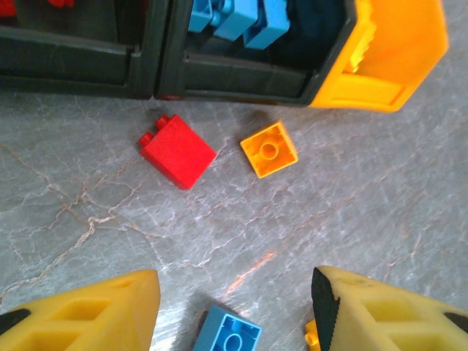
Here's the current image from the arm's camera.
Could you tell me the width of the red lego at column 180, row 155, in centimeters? It's about 3.8 centimeters across.
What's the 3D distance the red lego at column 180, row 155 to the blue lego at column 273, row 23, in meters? ~0.116 meters
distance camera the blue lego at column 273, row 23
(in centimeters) It's about 20.4 centimeters away.
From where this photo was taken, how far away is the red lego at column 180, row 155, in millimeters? Somewhere near 182 millimeters.
